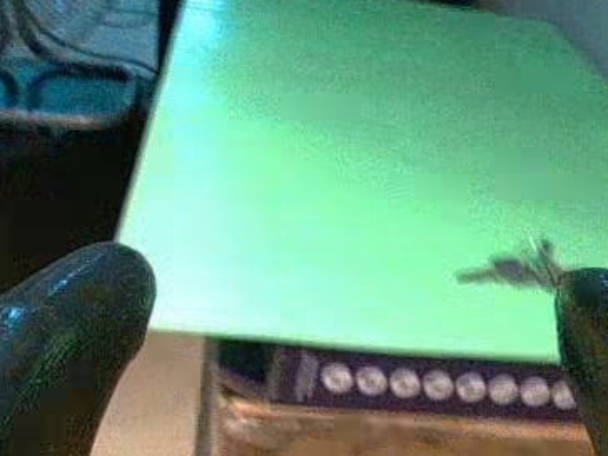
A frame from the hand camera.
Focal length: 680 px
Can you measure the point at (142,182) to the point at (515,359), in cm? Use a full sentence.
The direct distance between the point at (142,182) and the point at (515,359) works out to 24.2 centimeters.
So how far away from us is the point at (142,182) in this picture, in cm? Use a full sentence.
The estimated depth of the point at (142,182) from the camera is 42.5 centimeters.
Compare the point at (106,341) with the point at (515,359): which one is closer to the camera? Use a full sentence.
From the camera's viewpoint, the closer of the point at (106,341) and the point at (515,359) is the point at (106,341).
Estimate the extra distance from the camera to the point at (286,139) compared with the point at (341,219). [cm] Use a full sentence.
Relative to the camera, the point at (286,139) is deeper than the point at (341,219) by 7.4 centimeters.
